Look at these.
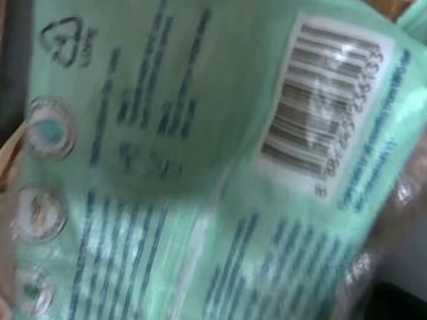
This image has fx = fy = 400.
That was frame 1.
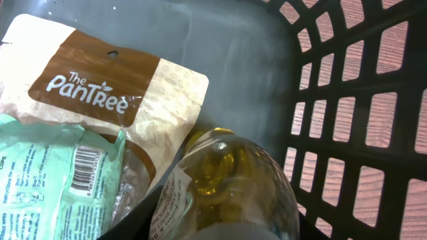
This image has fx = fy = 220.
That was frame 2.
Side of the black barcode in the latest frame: left.
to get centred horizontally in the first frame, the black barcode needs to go left.
